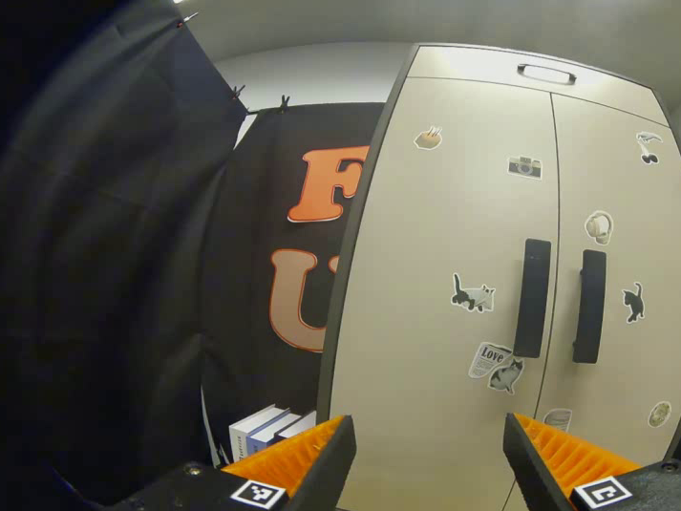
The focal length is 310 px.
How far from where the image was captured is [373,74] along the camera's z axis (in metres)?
1.19

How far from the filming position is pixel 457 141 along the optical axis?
37.5 centimetres

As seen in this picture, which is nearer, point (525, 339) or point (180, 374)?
point (525, 339)

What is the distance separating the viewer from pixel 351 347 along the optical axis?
1.116 ft

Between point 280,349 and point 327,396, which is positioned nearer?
point 327,396

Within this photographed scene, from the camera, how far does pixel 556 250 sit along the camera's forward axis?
11.51 inches

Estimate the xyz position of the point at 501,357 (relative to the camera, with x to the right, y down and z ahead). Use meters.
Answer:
(0.171, 0.128, 0.281)

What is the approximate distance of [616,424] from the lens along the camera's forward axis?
202 mm

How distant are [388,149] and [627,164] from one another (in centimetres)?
36.6

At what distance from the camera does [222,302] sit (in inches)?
33.88

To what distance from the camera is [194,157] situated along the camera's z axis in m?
0.81

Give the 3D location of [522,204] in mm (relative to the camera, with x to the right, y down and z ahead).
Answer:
(218, -76, 321)

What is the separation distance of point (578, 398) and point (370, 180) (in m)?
0.41

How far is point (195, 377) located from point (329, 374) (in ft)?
2.10

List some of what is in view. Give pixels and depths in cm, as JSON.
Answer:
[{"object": "tall beige cabinet", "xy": [444, 312], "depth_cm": 31.6}]

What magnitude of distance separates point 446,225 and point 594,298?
7.85 inches

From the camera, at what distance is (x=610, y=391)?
8.68 inches
